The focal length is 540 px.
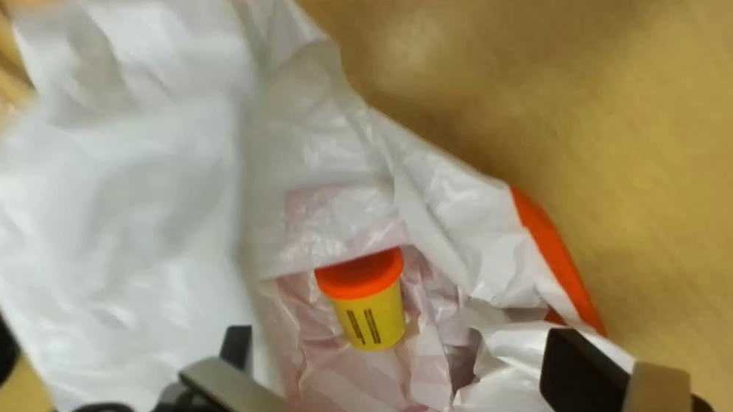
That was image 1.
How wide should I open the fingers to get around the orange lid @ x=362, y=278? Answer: 22mm
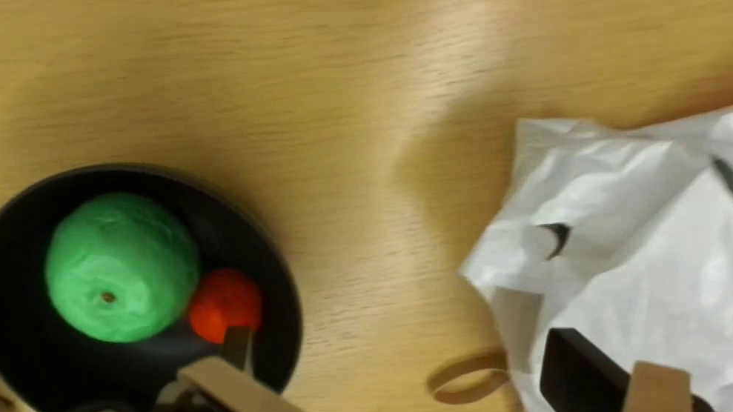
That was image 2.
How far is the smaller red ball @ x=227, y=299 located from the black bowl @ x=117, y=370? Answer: Best guess: 101mm.
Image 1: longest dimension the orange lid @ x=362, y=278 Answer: It's about 47mm long.
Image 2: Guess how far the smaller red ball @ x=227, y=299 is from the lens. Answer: Close to 297mm.
